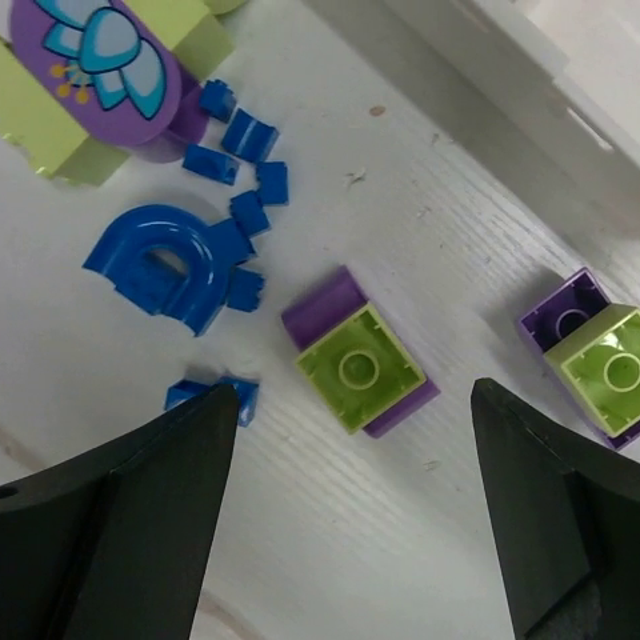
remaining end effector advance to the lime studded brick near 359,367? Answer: 2.2 cm
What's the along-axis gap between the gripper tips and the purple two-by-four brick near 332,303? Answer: 4.9 cm
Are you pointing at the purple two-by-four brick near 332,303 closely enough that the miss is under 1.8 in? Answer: Yes
